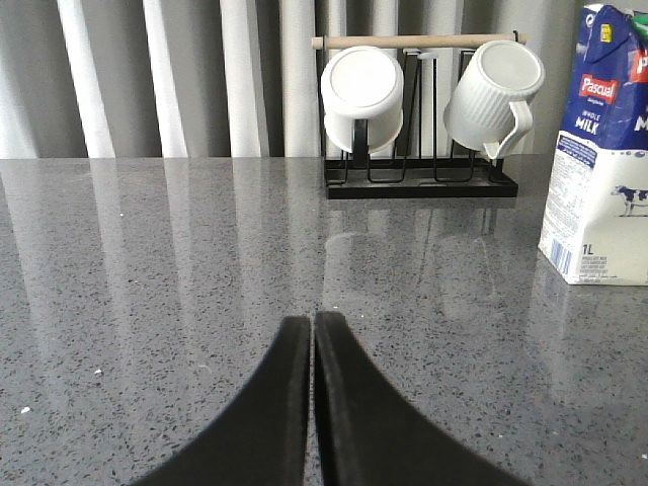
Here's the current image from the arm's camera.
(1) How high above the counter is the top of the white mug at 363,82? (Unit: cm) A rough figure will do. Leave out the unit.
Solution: 16
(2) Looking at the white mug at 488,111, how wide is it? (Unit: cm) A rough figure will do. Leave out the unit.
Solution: 8
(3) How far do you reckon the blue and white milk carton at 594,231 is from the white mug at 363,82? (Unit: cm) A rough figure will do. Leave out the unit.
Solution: 26
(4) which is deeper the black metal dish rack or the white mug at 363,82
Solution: black metal dish rack
